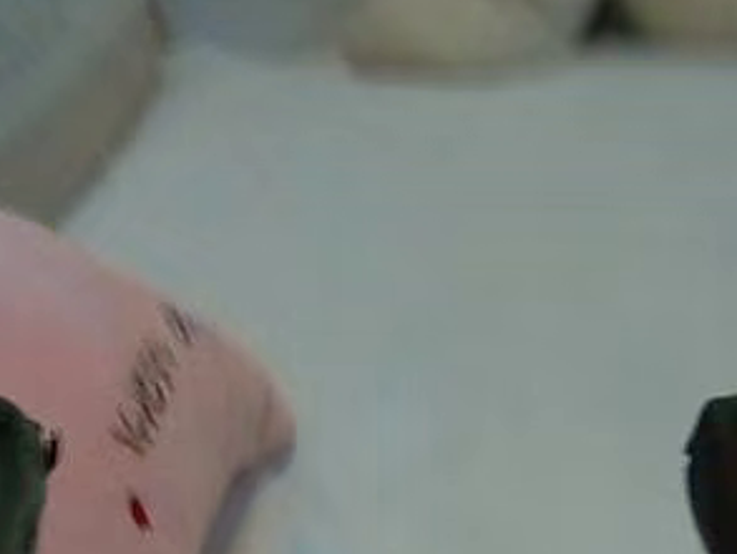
[INFO] pixel (511, 454) range from camera: 43 cm
[INFO] pixel (413, 18) observed depth: 98 cm
[INFO] camera proximity pixel (577, 384) vs pixel (89, 298): pixel (89, 298)
[INFO] Euclidean distance pixel (537, 439) to pixel (413, 18): 63 cm
